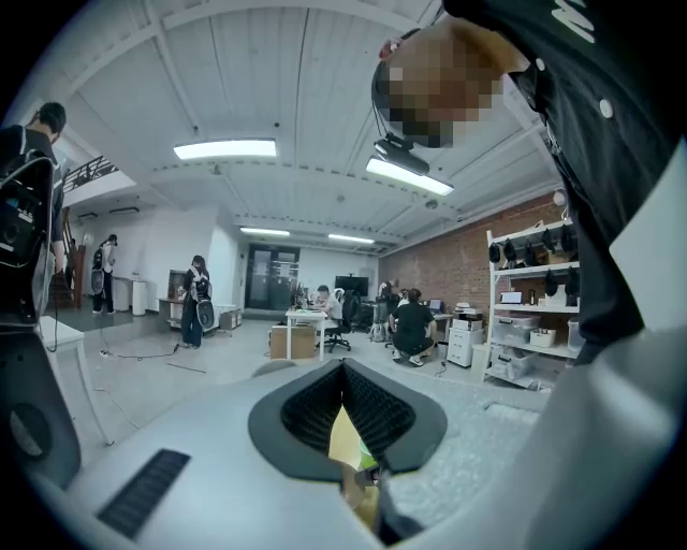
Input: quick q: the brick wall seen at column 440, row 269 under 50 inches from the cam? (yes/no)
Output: No
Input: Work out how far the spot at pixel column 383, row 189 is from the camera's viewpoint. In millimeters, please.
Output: About 2465 millimeters from the camera.
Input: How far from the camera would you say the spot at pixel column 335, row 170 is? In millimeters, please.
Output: Its depth is about 2169 millimeters.
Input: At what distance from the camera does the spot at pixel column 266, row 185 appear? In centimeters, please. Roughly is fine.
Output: The spot at pixel column 266, row 185 sits about 254 centimeters away.
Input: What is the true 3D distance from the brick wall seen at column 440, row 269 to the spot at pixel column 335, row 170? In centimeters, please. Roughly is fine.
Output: About 297 centimeters apart.
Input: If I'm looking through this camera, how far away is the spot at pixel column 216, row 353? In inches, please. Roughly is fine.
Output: Its depth is about 83 inches.
